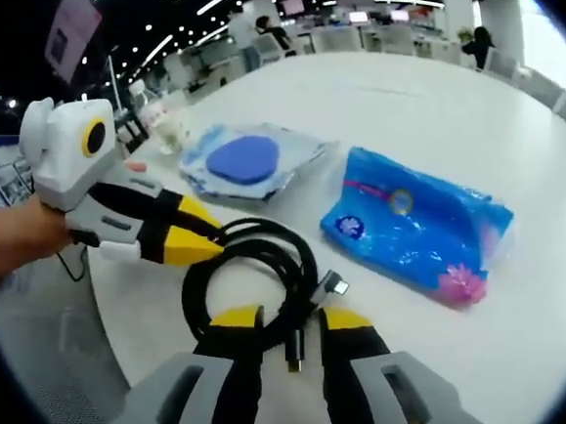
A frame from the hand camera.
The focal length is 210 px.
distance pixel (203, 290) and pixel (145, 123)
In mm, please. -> Straight line: 365 millimetres.
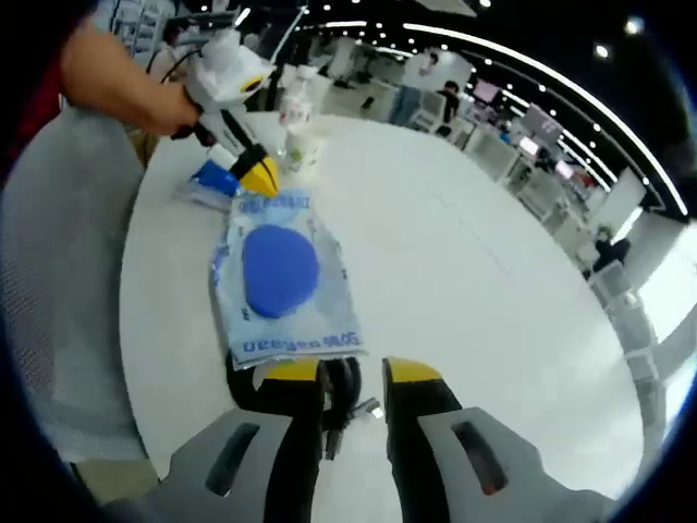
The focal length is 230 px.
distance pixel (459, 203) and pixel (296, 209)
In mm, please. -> Straight line: 401 millimetres.
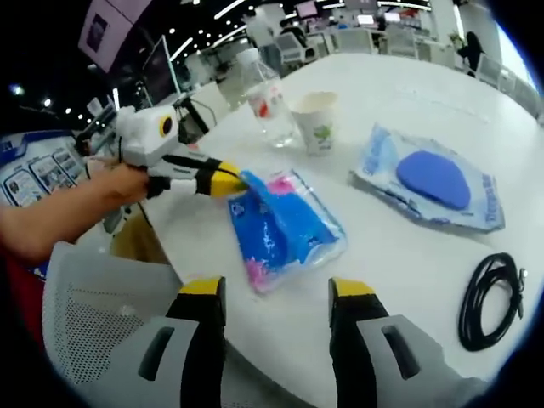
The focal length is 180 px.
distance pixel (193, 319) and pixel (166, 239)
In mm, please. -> Straight line: 264 millimetres.
